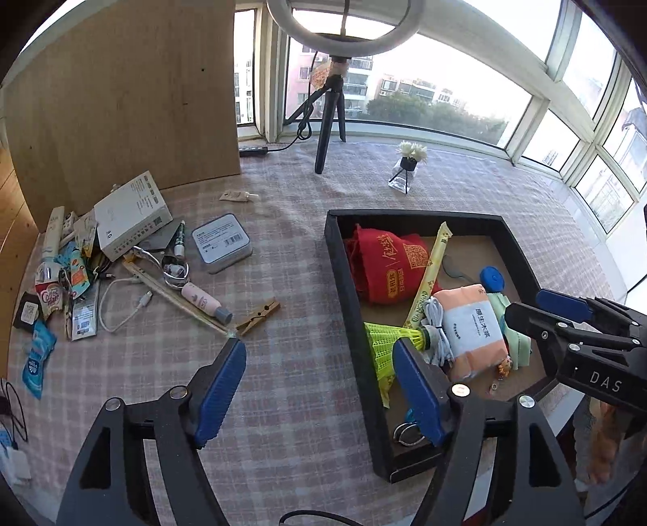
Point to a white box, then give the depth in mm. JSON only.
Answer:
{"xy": [132, 214], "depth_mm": 277}

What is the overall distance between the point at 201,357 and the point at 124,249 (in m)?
0.202

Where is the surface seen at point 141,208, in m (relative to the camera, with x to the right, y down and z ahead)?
(-0.258, -0.095, 0.284)

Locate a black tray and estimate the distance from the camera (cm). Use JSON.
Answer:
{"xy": [332, 242], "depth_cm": 31.1}

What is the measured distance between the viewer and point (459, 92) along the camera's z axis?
48.0 cm

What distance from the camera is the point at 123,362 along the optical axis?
223 millimetres

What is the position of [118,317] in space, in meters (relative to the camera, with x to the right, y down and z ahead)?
(-0.271, 0.059, 0.251)

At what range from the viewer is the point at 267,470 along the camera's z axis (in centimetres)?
19.2

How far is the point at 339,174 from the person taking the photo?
0.440m

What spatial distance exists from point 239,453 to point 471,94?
936mm

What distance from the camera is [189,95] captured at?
27.7 cm

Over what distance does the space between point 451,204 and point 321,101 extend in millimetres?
334

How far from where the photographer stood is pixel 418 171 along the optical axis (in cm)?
48.8

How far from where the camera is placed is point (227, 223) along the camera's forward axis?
31.9 cm

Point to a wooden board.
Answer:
(121, 93)

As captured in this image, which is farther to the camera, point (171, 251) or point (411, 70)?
point (411, 70)

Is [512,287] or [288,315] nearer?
[288,315]

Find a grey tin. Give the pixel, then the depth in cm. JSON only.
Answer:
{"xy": [221, 242], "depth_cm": 30.0}

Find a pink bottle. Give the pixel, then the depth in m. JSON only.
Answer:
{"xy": [201, 302], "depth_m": 0.263}

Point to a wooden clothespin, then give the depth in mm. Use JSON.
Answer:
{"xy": [259, 316], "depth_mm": 272}

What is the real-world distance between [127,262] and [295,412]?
0.989ft

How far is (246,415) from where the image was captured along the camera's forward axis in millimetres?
222

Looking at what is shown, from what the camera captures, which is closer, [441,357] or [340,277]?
[441,357]
